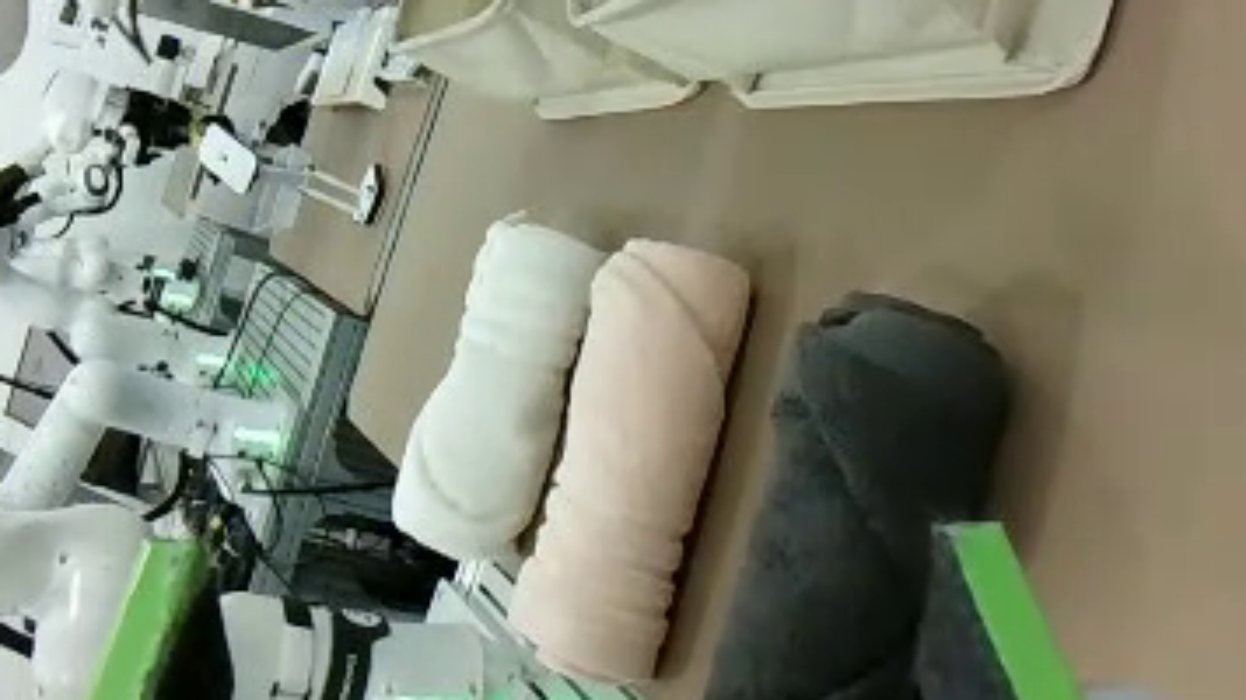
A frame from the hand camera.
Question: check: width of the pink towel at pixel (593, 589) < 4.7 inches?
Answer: Yes

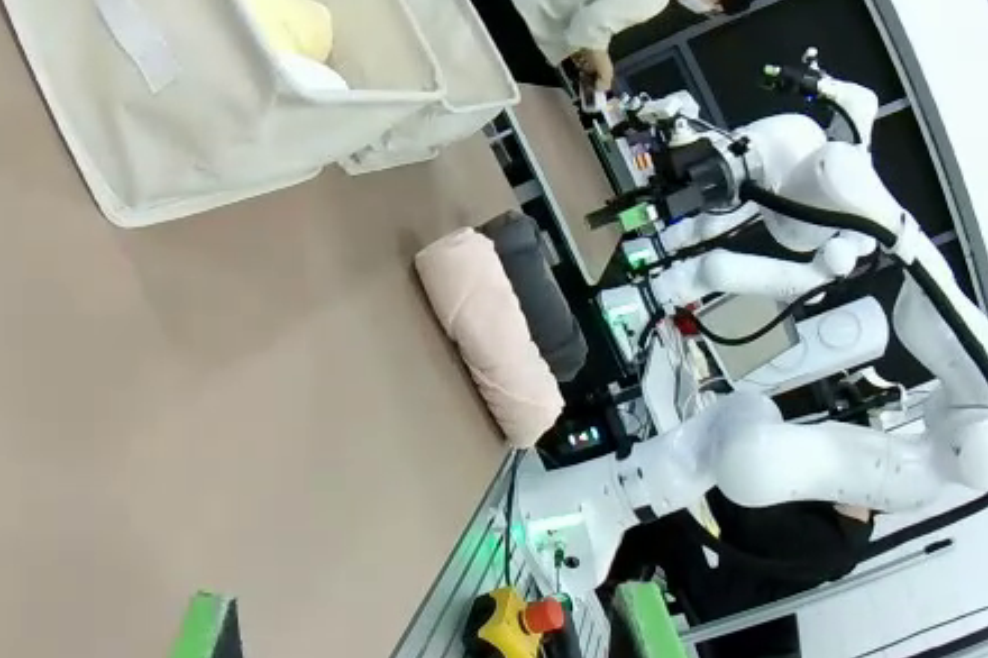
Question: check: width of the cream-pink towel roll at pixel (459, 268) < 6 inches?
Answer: Yes

